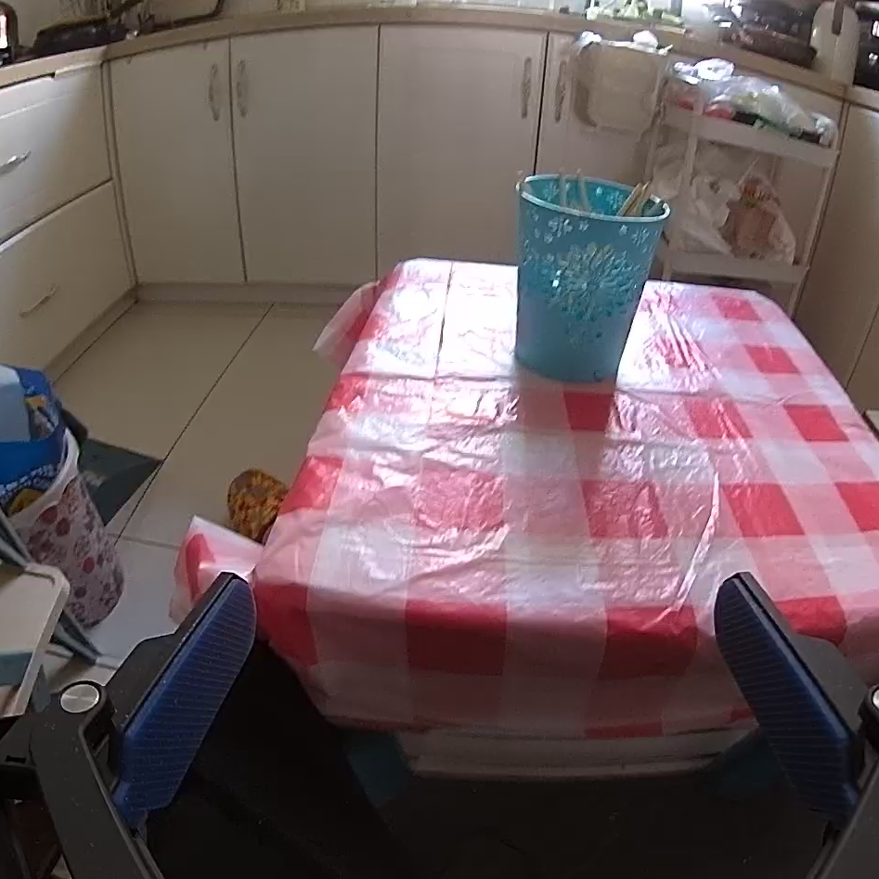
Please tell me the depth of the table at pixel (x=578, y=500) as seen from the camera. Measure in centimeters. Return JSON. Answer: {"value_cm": 40.0}
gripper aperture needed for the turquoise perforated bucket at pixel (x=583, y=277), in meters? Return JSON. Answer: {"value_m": 0.113}
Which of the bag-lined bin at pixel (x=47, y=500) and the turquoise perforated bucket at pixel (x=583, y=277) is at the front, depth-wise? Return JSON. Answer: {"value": "turquoise perforated bucket"}
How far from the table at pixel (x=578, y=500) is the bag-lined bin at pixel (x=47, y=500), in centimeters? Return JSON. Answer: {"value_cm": 66.0}
